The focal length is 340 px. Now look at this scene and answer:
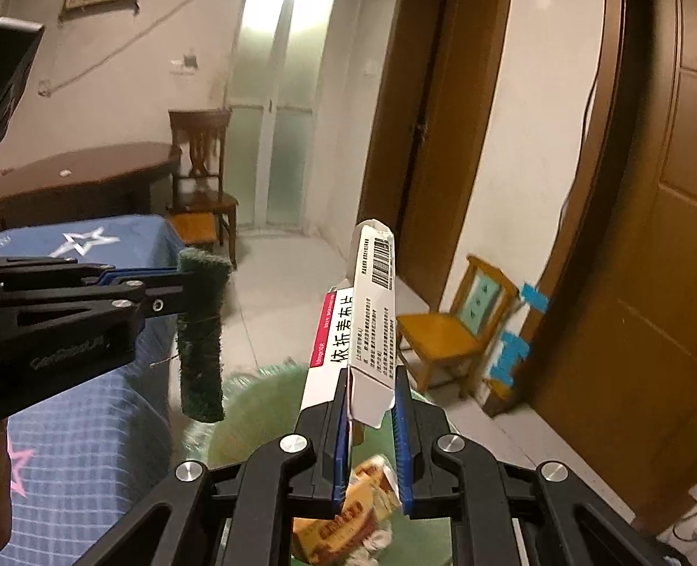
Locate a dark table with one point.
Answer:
[78, 178]

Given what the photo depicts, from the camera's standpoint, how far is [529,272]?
124.9 cm

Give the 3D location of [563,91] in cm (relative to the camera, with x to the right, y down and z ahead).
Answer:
(79.7, -73.7, 94.8)

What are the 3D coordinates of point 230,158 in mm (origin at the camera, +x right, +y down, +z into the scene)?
(-1002, -1038, 2597)

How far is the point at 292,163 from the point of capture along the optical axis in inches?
112.99

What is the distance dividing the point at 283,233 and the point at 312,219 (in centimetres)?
29.3

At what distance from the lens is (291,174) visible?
2.911 m

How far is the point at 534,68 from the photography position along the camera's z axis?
3.418 feet

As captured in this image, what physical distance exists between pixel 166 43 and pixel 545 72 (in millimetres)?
2555

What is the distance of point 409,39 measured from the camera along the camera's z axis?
1765mm

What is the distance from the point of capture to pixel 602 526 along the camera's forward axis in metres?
0.039

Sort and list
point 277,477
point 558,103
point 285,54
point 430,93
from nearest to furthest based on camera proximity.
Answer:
point 277,477
point 558,103
point 430,93
point 285,54

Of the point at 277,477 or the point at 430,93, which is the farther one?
the point at 430,93

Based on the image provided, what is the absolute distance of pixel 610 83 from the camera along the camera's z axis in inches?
29.37

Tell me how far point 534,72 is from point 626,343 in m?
1.146

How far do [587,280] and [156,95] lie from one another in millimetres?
2966

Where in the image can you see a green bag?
(240, 412)

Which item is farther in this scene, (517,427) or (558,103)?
(517,427)

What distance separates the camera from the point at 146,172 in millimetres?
1344
